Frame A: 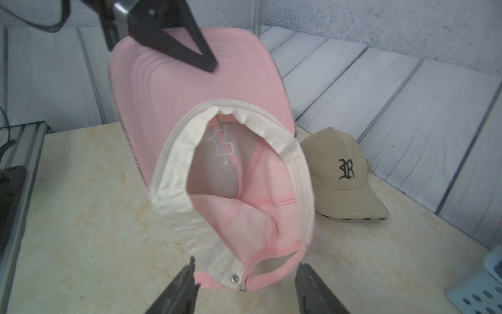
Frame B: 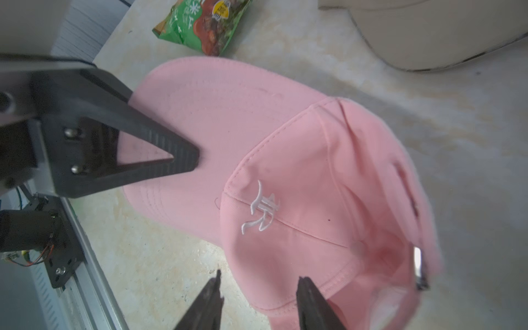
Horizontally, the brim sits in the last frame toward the right.
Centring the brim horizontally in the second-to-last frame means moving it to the right.
